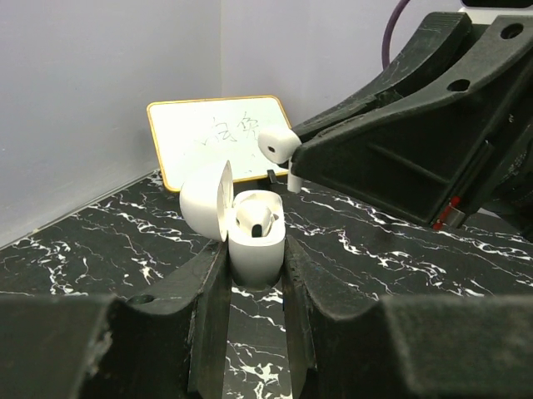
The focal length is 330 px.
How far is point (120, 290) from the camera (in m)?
0.419
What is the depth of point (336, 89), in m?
0.712
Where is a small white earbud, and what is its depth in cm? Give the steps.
Location: (256, 218)
Edges: (238, 210), (271, 226)
Size in the image = sqrt((271 - 238)^2 + (226 - 210)^2) = 37 px
Real size ≈ 1.4 cm
Distance from the camera = focal length * real size / size in the image = 330 * 1.4 / 37 = 12.5 cm
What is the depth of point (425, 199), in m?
0.159
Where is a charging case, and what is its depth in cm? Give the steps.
Location: (208, 204)
Edges: (200, 169), (280, 267)
Size in the image = sqrt((280 - 200)^2 + (267 - 169)^2) = 127 px
Real size ≈ 4.6 cm
Distance from the camera = focal length * real size / size in the image = 330 * 4.6 / 127 = 12.0 cm
